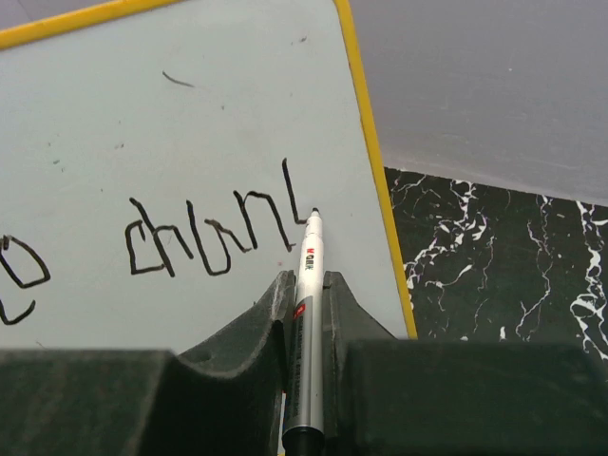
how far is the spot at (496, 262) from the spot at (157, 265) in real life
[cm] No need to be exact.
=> 31
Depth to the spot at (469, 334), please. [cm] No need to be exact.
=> 34
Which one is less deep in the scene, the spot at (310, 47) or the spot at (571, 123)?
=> spot at (310, 47)
